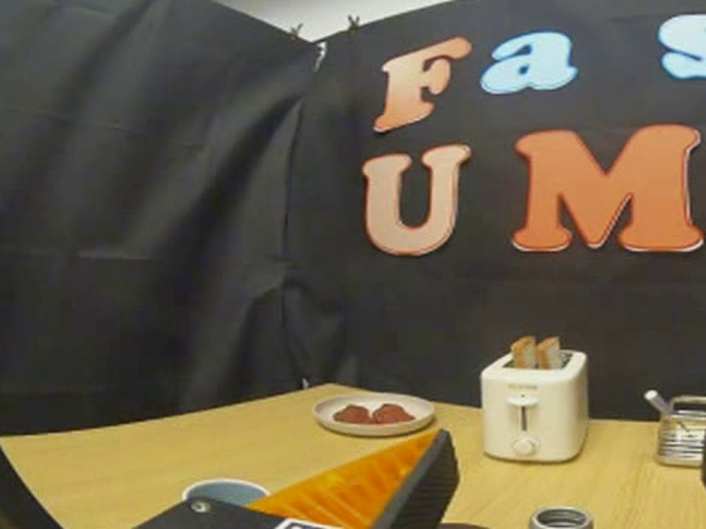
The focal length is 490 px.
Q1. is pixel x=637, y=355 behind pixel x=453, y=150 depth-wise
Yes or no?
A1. no

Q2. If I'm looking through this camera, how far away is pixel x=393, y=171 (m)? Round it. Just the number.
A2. 1.10

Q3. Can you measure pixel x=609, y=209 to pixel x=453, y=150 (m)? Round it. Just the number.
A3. 0.37

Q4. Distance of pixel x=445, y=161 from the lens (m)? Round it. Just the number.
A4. 1.01

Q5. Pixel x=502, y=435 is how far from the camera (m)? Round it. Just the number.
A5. 0.61

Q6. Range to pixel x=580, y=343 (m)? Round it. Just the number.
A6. 0.82

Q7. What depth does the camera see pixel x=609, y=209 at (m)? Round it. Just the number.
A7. 0.79

